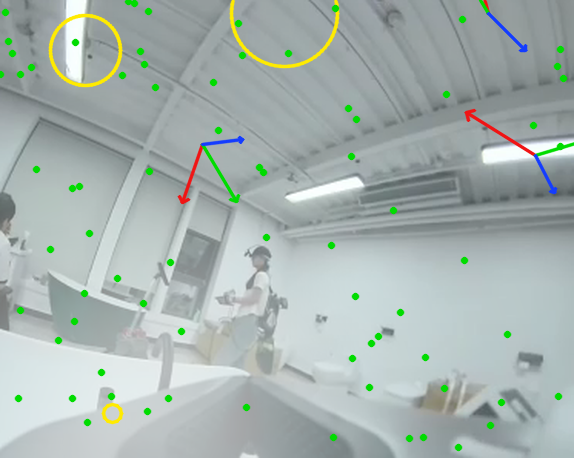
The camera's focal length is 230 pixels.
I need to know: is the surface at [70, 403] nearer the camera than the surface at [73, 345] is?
yes
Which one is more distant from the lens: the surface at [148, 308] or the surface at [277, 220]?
the surface at [277, 220]
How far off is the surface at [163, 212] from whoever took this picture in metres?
3.11 meters
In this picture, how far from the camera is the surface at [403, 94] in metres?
1.80 meters
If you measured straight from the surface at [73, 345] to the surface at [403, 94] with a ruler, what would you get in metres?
3.89 meters
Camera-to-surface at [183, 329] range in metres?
3.01 meters
